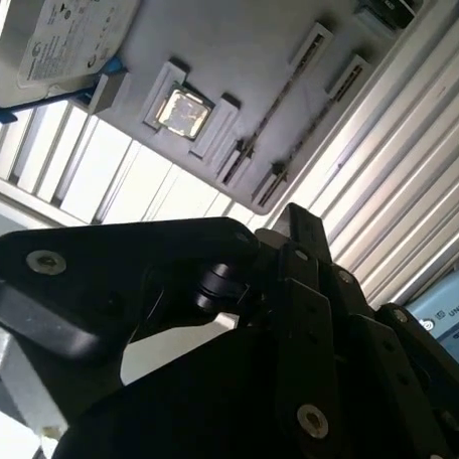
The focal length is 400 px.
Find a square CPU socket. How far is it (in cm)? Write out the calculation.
Pixel: (182, 115)
Edge pixels: (164, 101), (202, 124)
Apparent span = √((202 - 164)² + (124 - 101)²) = 44 px
Actual span ≈ 3.3 cm
Distance from the camera = focal length · actual span / apparent span = 400 · 3.3 / 44 = 30.0 cm
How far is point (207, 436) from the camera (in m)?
0.062
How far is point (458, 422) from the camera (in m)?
0.089
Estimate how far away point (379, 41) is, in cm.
30.1
